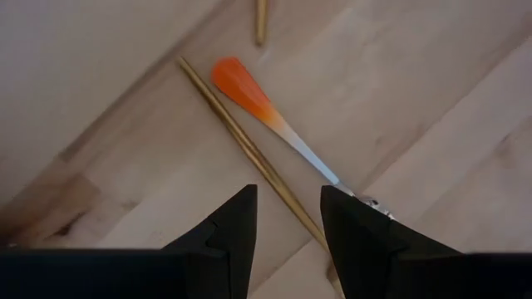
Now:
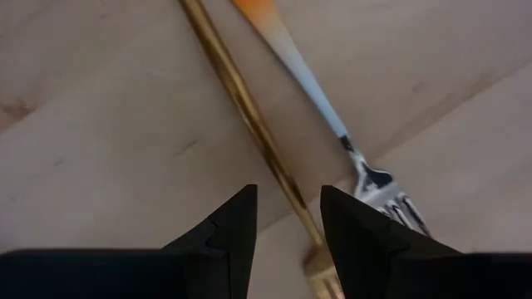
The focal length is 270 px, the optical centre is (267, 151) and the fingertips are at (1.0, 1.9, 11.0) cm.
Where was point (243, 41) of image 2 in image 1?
[261, 135]
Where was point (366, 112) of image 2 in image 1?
[348, 163]
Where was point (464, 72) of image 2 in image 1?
[406, 125]
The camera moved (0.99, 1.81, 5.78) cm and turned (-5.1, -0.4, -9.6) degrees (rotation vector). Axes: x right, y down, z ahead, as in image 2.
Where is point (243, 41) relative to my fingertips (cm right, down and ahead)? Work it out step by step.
Match in image 1: (261, 135)
Lens distortion: small
Corrected for the turn = (261, 135) rotated by (5.1, 0.4, 9.6) degrees = (268, 110)
Disparity in y = 110 - 41 = 69 px
Pixels from centre = 110 - 151 = -41 px
Depth = (focal length * move down - pixels from centre * move ahead) / disparity = (270 * 1.81 - (-41) * 5.78) / 69 = (488.7 - (-236.98)) / 69 = 725.68 / 69 = 10.5 cm
Right of the camera = (x - centre x) * depth / focal length = (243 - 267) * 10.5 / 270 = -0.9 cm
Down from the camera = (y - centre y) * depth / focal length = (41 - 151) * 10.5 / 270 = -4.3 cm
From the fingertips = (right, down, depth) - fingertips = (-0.9, -4.3, 10.5) - (1.0, 1.9, 11.0) = (-1.9, -6.2, -0.5) cm
Is that point where the fingertips would close? no
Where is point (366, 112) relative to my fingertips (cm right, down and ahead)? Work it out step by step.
Match in image 1: (348, 163)
Lens distortion: small
Corrected for the turn = (348, 163) rotated by (5.1, 0.4, 9.6) degrees = (349, 153)
Disparity in y = 153 - 112 = 41 px
Pixels from centre = 153 - 151 = 2 px
Depth = (focal length * move down - pixels from centre * move ahead) / disparity = (270 * 1.81 - 2 * 5.78) / 41 = (488.7 - 11.56) / 41 = 477.14 / 41 = 11.6 cm
Right of the camera = (x - centre x) * depth / focal length = (366 - 267) * 11.6 / 270 = 4.3 cm
Down from the camera = (y - centre y) * depth / focal length = (112 - 151) * 11.6 / 270 = -1.7 cm
From the fingertips = (right, down, depth) - fingertips = (4.3, -1.7, 11.6) - (1.0, 1.9, 11.0) = (3.3, -3.6, 0.6) cm
Is that point where the fingertips would close? no
